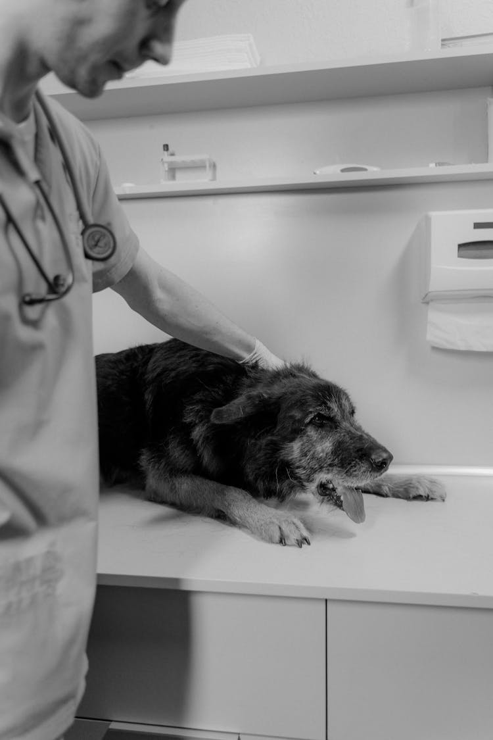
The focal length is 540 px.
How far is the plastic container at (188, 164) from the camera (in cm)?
153.1
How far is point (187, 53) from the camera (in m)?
1.405
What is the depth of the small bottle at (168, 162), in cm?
153.4
